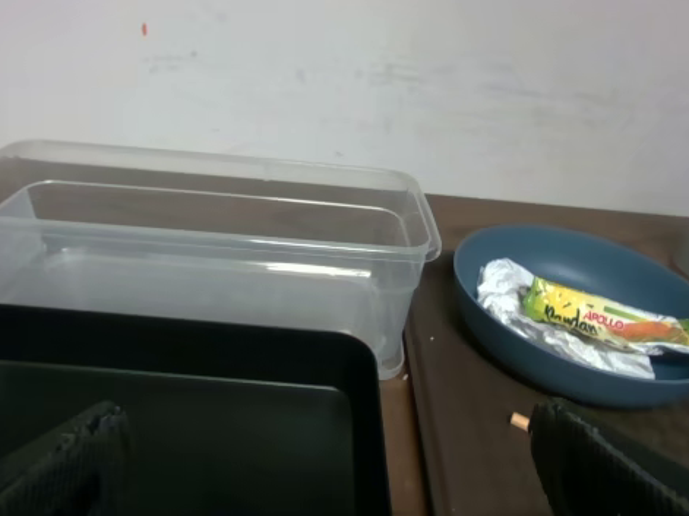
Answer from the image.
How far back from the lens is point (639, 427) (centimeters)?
31.7 cm

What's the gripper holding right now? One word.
Nothing

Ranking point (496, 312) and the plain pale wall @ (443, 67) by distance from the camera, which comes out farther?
the plain pale wall @ (443, 67)

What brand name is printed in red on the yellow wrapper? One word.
Apollo

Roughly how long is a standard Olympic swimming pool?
50 metres

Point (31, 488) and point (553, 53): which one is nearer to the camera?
point (31, 488)

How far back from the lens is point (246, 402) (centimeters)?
29.5 cm

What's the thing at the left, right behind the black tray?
It's a clear plastic container with no lid.

